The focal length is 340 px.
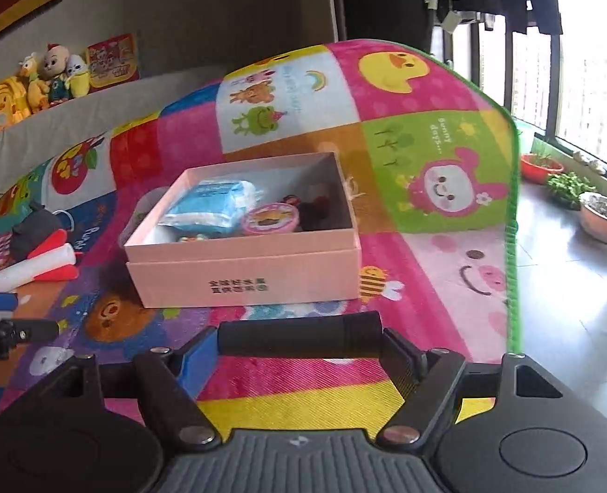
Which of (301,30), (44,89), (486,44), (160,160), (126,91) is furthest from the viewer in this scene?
(486,44)

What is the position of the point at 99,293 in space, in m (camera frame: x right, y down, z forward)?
(-0.222, 0.052, 0.329)

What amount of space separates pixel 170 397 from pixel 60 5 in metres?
1.788

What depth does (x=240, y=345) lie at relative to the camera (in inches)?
5.00

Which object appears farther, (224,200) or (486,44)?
(486,44)

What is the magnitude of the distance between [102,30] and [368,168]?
53.57 inches

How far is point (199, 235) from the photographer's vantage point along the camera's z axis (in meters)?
0.343

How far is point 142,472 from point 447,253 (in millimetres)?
366

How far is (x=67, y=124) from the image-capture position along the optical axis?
1049 mm

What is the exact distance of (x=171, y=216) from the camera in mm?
337

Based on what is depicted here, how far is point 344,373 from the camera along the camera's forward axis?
9.02 inches

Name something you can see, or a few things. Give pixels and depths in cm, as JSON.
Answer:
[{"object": "round pink-lidded pot", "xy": [272, 220], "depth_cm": 33.3}, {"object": "pink box", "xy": [248, 272], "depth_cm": 27.8}, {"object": "blue packet", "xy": [210, 204], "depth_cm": 34.6}, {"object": "black cylinder", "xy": [299, 333], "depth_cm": 12.8}]

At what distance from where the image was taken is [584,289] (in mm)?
1026

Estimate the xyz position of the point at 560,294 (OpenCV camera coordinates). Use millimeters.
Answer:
(969, 179, 1032)

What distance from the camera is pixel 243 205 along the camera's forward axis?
37.7cm

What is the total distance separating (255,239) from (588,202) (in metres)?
1.847

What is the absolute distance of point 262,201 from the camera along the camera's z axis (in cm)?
45.4

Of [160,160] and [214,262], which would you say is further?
[160,160]
